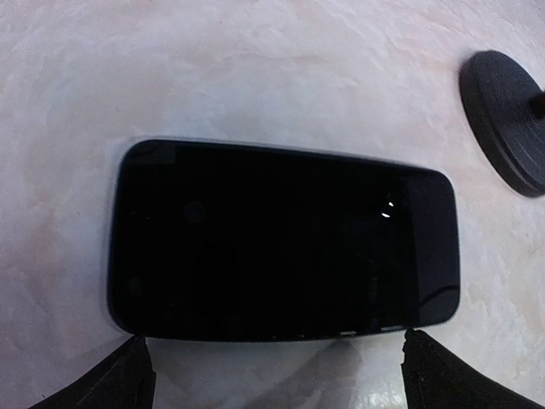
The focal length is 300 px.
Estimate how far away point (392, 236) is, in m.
0.12
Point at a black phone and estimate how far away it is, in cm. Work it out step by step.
Position in the image: (241, 243)
Endpoints: (281, 339), (289, 150)
Size in pixels = √((289 − 281)² + (339 − 150)²) = 189 px
Real size ≈ 7.4 cm
Distance from the camera = focal length × real size ÷ size in pixels = 300 × 7.4 ÷ 189 = 11.7 cm
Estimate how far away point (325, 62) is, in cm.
14.1
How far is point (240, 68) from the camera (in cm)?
13.1
